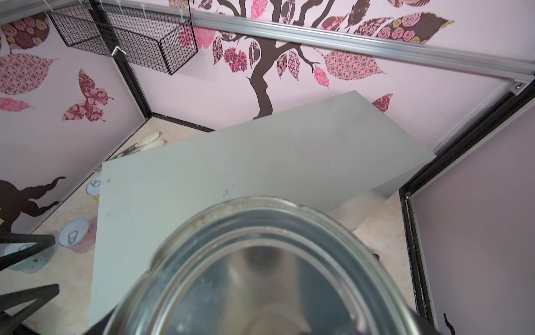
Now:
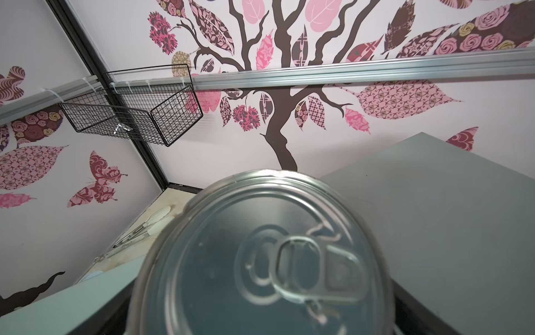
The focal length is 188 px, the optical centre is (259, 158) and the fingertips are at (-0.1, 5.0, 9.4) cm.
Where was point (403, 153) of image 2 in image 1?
[348, 108]
